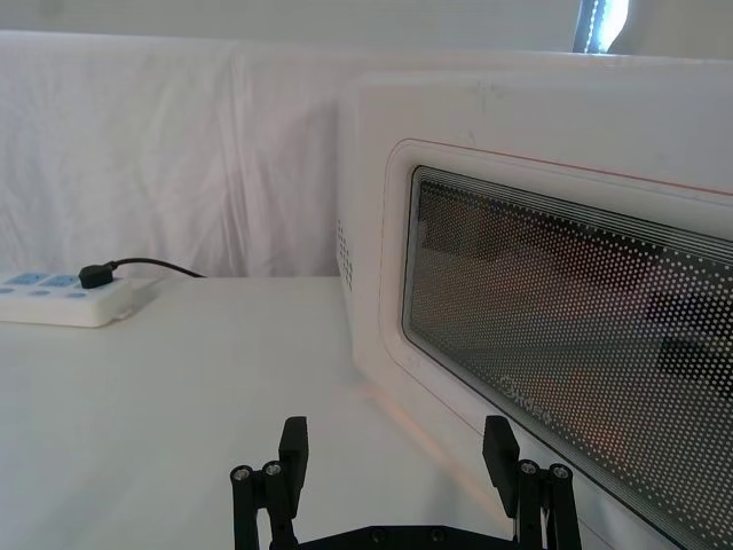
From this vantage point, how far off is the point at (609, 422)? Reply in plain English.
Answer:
Close to 19.1 centimeters.
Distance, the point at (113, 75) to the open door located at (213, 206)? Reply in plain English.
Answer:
I don't see any open door in this image.
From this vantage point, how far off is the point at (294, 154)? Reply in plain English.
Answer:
Roughly 63.1 centimeters from the viewpoint.
